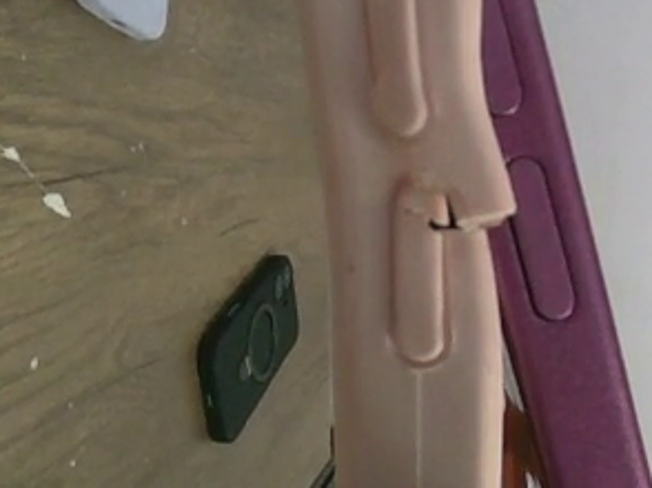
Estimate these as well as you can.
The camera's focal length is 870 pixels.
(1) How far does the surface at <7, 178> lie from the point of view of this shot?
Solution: ~36.1 centimeters
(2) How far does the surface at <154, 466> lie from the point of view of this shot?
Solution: ~48.5 centimeters
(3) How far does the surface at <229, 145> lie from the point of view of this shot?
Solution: ~57.5 centimeters
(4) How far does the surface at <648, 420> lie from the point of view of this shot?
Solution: ~79.2 centimeters
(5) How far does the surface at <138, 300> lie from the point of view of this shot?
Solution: ~46.5 centimeters
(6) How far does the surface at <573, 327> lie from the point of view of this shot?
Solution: ~7.2 centimeters
